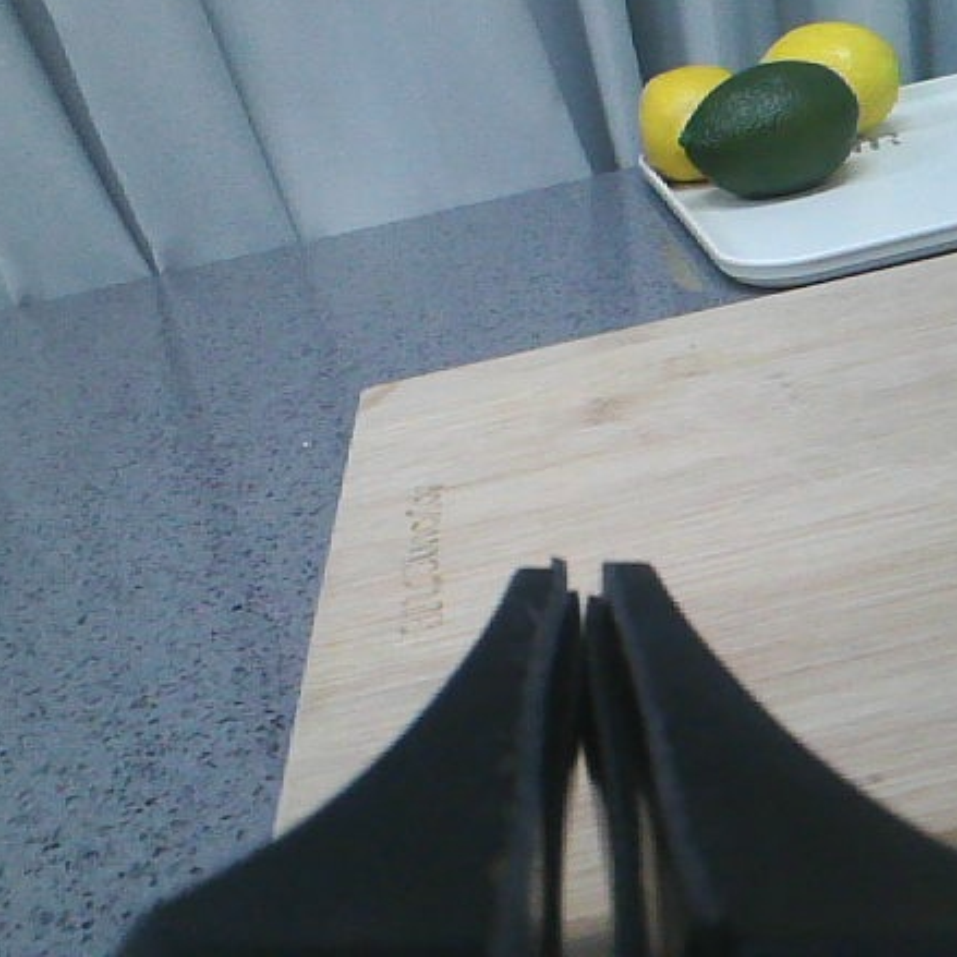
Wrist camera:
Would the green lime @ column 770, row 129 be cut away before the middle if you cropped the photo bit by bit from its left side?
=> no
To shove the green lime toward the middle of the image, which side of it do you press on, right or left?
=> right
